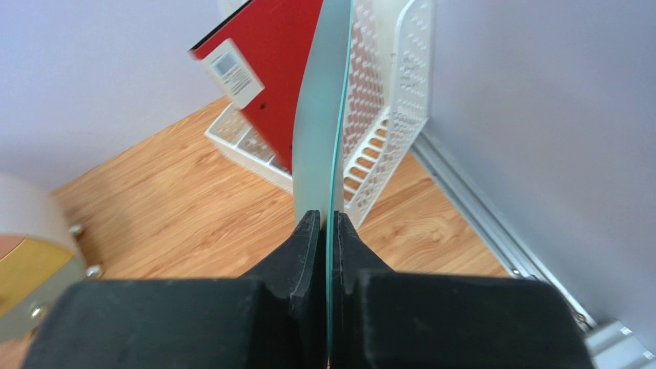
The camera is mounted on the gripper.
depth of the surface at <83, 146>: 73 centimetres
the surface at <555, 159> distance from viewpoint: 37 centimetres
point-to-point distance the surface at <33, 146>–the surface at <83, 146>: 9 centimetres
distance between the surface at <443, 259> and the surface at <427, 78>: 28 centimetres
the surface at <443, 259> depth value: 50 centimetres
